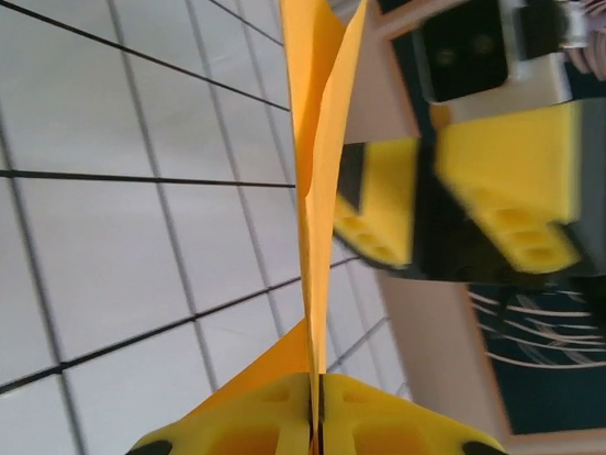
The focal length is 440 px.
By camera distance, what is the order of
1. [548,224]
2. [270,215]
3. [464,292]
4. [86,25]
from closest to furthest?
[548,224] < [86,25] < [270,215] < [464,292]

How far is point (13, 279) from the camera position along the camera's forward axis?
0.206 metres

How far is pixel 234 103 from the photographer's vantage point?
0.432 meters

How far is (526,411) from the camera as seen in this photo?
64.8 cm

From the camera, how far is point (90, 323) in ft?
0.765

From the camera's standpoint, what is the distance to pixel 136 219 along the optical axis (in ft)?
0.924

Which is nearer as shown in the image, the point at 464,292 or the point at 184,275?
the point at 184,275

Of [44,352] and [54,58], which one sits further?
[54,58]

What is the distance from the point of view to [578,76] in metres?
0.602

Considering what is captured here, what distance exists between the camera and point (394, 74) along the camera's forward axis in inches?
27.87

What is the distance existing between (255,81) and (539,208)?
0.419 m

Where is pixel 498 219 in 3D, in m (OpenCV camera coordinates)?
(0.059, -0.002, 0.130)

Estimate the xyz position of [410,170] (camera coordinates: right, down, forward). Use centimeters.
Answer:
(4.6, -2.4, 18.5)

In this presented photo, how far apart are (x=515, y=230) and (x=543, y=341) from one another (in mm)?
604

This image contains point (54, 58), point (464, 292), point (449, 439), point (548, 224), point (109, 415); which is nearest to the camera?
point (449, 439)

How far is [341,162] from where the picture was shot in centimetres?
15.6

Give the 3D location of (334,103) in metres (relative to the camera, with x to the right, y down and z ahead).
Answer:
(0.006, -0.025, 0.087)

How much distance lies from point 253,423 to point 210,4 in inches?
18.31

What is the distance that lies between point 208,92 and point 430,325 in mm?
506

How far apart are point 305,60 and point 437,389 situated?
726 millimetres

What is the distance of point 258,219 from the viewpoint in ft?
1.350

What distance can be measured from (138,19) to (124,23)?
0.019 meters

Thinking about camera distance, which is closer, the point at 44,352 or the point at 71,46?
the point at 44,352
